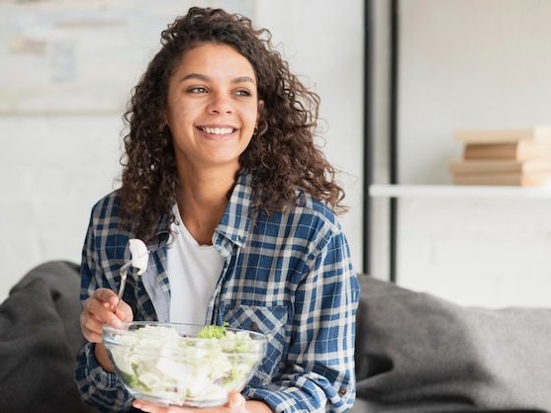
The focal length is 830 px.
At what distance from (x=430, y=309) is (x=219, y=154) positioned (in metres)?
0.58

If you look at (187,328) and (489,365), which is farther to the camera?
(489,365)

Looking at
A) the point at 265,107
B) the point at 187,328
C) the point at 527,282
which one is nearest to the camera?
the point at 187,328

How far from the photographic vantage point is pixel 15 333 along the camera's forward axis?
5.49 ft

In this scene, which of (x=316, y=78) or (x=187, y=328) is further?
(x=316, y=78)

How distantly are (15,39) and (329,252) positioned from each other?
1.59 m

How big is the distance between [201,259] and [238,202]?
0.42ft

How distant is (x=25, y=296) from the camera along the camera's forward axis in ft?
5.80

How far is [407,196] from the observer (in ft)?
7.34

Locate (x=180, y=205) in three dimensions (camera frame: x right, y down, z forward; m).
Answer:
(-0.18, 0.00, 1.60)

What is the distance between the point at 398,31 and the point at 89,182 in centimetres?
105

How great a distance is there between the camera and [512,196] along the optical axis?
204 centimetres

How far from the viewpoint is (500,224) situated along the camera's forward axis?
92.6 inches

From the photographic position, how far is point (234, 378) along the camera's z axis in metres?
1.07

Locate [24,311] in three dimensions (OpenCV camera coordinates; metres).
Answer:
(-0.52, 0.22, 1.72)

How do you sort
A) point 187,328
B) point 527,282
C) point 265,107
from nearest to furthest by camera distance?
point 187,328, point 265,107, point 527,282

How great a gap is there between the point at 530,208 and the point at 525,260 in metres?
0.15

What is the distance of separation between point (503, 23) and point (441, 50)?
18 cm

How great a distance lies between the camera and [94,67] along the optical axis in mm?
2558

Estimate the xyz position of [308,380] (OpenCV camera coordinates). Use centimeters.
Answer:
(5, 29, 137)

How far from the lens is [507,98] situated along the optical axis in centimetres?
231

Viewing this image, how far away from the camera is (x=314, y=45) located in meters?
2.47

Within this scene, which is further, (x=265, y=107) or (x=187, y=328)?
(x=265, y=107)
